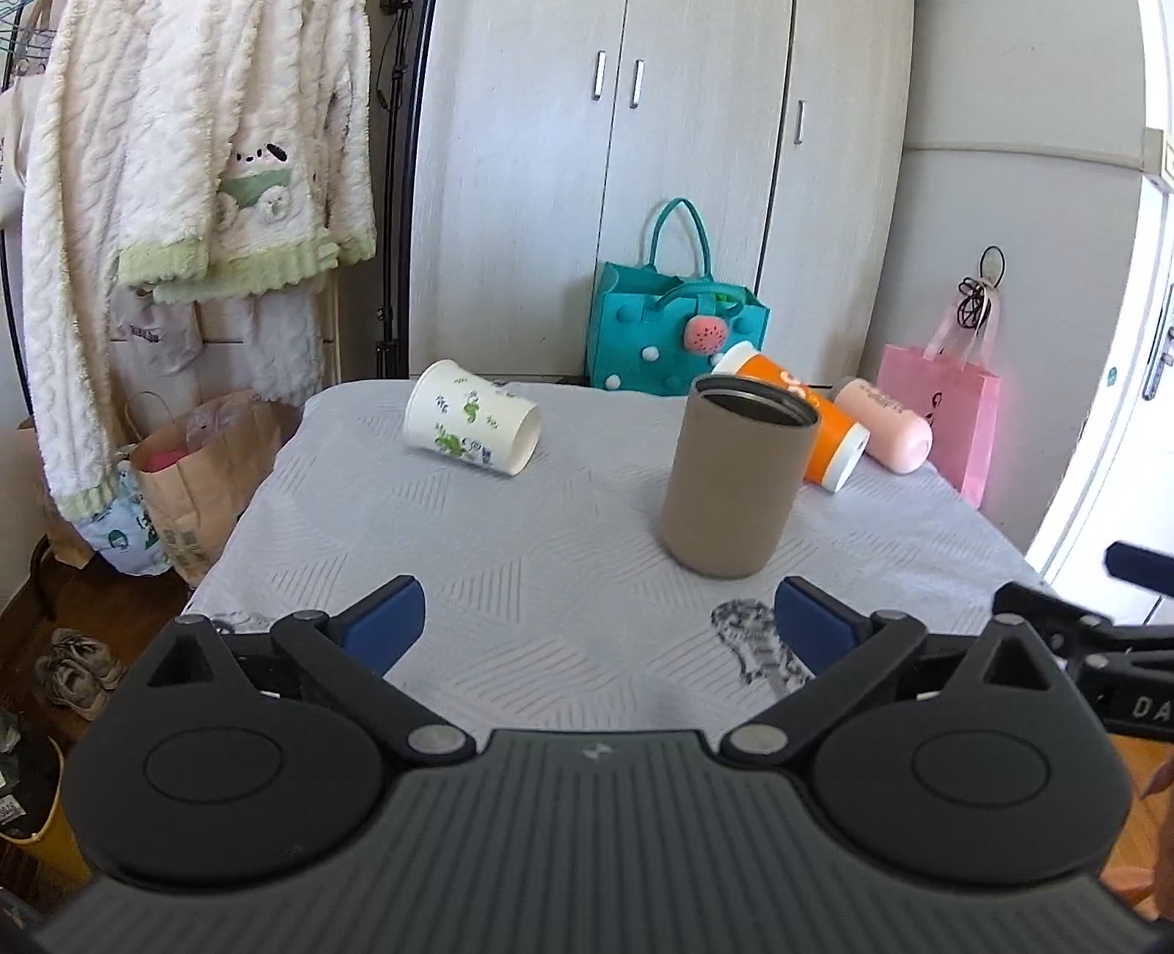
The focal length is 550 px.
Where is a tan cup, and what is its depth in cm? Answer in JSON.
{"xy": [734, 483], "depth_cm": 28.3}
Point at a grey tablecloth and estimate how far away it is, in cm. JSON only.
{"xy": [513, 557], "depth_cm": 31.0}
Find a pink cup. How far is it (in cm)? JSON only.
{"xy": [885, 424], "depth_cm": 47.5}
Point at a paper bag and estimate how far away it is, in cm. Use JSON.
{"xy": [197, 478], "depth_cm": 77.6}
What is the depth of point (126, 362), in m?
0.958
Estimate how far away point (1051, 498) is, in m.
0.693
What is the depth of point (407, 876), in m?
0.038
